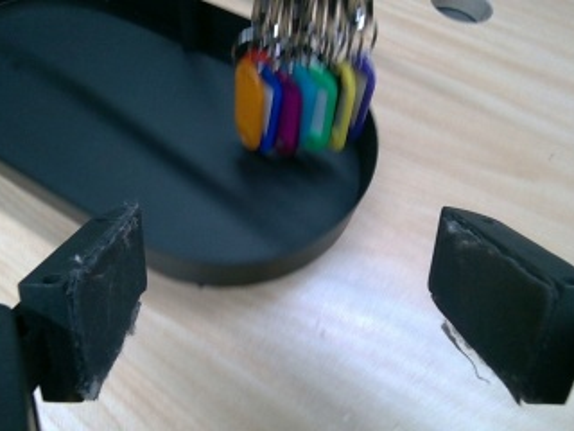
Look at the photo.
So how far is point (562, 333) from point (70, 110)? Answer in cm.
24.8 centimeters
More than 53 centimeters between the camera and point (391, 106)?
nope
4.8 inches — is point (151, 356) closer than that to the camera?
nope
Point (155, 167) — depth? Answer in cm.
20.9 centimeters
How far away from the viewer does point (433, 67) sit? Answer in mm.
284 millimeters
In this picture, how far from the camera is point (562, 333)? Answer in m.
0.069 meters
